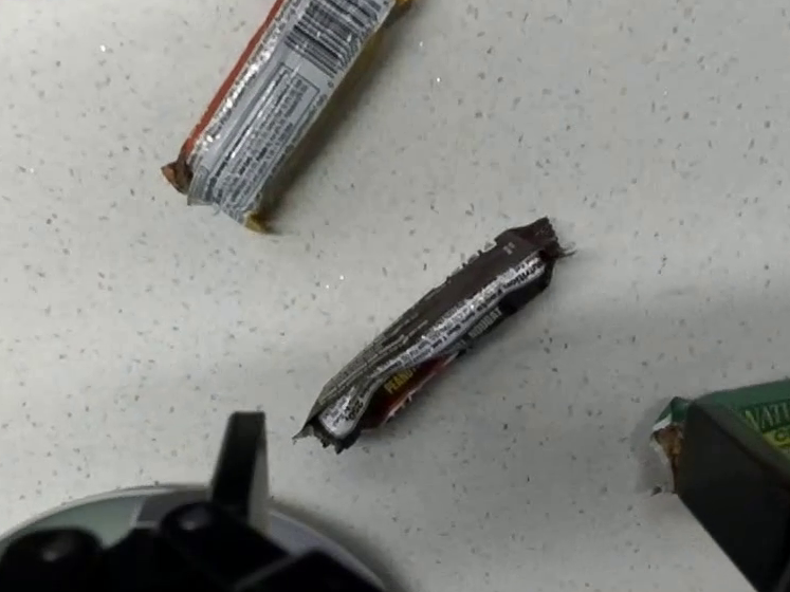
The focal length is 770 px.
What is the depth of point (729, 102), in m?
0.32
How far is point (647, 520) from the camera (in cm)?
37.0
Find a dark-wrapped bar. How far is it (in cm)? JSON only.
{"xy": [434, 335], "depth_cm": 32.0}
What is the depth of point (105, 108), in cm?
32.2
